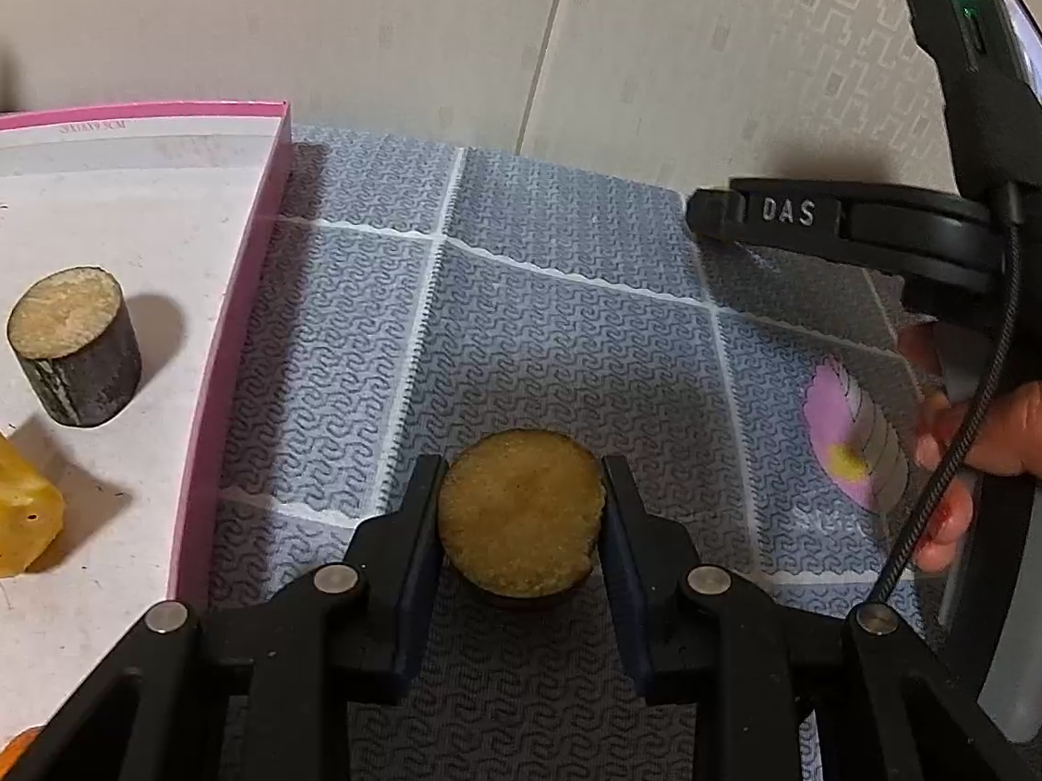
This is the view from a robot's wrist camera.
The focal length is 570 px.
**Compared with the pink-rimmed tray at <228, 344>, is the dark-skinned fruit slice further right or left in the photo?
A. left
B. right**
B

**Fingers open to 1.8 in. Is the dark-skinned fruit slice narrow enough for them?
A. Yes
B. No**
A

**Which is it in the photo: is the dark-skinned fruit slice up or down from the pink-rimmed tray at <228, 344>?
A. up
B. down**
B

